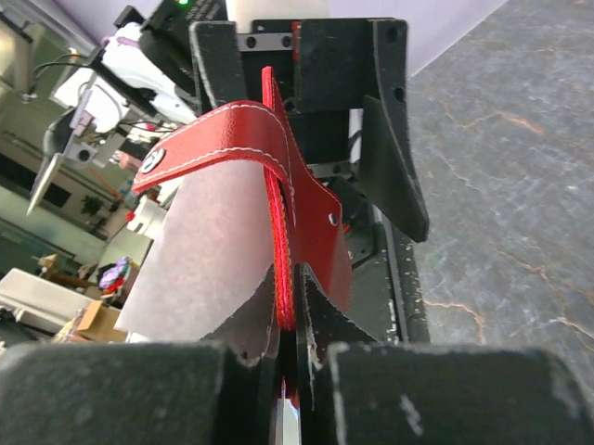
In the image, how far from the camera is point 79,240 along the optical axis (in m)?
5.82

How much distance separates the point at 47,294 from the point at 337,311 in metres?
3.89

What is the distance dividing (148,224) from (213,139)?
0.91 metres

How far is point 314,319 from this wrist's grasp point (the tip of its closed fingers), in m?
0.06

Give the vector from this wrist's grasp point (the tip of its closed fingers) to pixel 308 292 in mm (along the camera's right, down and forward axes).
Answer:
(5, 1, -41)

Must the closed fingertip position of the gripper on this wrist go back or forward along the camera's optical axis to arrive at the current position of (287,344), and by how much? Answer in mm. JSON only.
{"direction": "back", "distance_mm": 63}

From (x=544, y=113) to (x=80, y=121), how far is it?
671 millimetres

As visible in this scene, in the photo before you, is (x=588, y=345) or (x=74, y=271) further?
(x=74, y=271)

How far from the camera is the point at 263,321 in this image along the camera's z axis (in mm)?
89

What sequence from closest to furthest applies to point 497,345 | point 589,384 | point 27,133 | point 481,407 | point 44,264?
point 481,407, point 589,384, point 497,345, point 44,264, point 27,133

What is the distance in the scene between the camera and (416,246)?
1.482 ft

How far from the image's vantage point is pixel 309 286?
11.5 cm

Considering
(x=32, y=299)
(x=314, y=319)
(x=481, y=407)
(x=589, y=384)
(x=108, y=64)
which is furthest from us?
(x=32, y=299)

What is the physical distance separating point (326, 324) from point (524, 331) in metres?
0.29

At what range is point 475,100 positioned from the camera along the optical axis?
20.06 inches

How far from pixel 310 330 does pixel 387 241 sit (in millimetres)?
422

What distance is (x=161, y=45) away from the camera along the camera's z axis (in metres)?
0.27

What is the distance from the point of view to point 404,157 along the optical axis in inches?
8.09

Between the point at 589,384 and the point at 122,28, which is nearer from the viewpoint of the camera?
the point at 589,384

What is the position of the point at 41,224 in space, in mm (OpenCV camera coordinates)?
(-3486, 32, 5402)

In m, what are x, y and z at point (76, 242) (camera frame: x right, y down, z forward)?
(-3.213, 0.292, 5.790)

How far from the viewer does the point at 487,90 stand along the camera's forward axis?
50.4cm

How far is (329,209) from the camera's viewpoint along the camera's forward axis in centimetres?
16.1

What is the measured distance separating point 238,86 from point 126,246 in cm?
584.2

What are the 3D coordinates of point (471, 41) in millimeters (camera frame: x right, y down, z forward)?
(258, -268, 590)

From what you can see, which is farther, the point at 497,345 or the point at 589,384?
the point at 497,345

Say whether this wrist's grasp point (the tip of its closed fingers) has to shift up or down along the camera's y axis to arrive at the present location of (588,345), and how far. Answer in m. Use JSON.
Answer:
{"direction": "down", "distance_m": 0.068}
